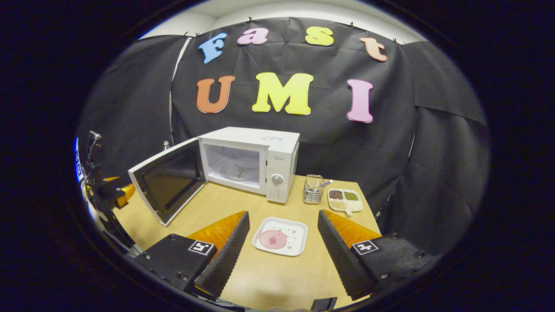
Q1. Is the spot at pixel (209, 124) in excess of 20 inches from the lens?
A1. yes

Q2. Please tell me the depth of the spot at pixel (377, 83) as seen from the camera. Round it.
A2. 21 inches

Q3. Estimate the distance from the camera to the spot at pixel (229, 93). Round it.
A3. 28 inches

Q4. Looking at this photo, what's the depth of the spot at pixel (326, 82)? Round it.
A4. 25 inches

Q5. What distance is the spot at pixel (227, 64) from the camera at? Round it.
A5. 25 inches

Q6. How far is the spot at pixel (331, 173) from the spot at pixel (377, 83)? Round it.
A6. 28 inches

Q7. What's the depth of the spot at pixel (331, 173) in this frame? Round it.
A7. 33 inches

